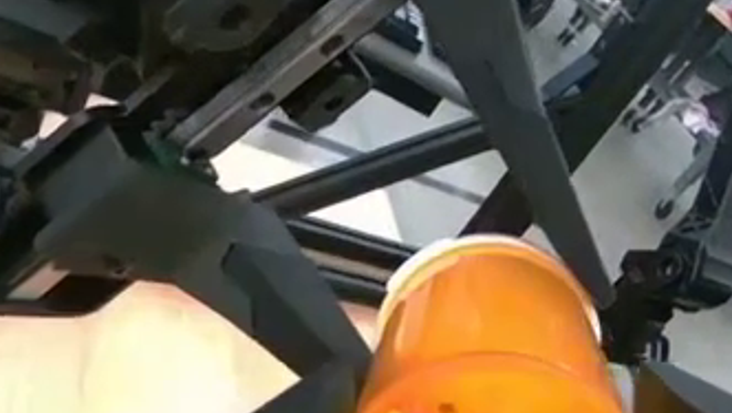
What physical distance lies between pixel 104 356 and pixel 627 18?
0.399 m

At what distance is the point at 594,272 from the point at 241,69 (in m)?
0.087

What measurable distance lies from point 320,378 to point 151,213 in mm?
65

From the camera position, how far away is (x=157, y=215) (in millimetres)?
148

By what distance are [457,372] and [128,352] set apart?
1.309 ft

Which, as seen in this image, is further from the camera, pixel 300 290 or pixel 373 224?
pixel 373 224

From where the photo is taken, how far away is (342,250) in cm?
61.1

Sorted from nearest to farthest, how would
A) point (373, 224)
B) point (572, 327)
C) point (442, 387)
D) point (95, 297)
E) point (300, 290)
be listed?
point (442, 387), point (572, 327), point (300, 290), point (95, 297), point (373, 224)

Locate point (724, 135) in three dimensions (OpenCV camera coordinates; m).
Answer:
(0.329, -0.065, 0.634)

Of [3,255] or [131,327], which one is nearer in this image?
[3,255]

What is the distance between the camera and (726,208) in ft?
2.085

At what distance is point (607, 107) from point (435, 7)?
407mm

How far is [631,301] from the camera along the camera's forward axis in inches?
28.05

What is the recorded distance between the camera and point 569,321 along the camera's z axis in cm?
10.7

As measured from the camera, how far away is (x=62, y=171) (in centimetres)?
15.5

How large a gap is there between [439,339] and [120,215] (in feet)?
0.265

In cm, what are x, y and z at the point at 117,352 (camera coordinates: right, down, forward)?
(-14.9, 8.9, 44.0)

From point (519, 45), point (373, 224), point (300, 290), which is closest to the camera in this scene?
point (519, 45)

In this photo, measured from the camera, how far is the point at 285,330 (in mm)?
146

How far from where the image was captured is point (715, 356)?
2.773 metres

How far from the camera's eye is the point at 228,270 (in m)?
0.150

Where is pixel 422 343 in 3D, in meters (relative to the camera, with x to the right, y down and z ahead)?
(0.008, 0.018, 0.094)

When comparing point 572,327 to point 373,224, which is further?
point 373,224
